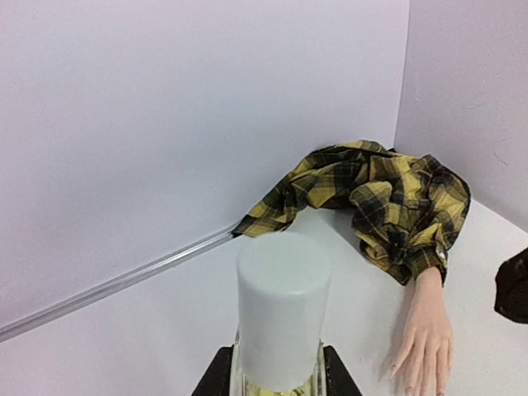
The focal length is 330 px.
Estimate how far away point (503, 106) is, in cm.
59.2
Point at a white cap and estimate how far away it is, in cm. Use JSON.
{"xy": [284, 271], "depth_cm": 5.2}
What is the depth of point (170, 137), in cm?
52.4
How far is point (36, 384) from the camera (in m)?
0.368
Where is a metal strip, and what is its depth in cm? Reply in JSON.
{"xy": [184, 254], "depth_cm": 62.2}
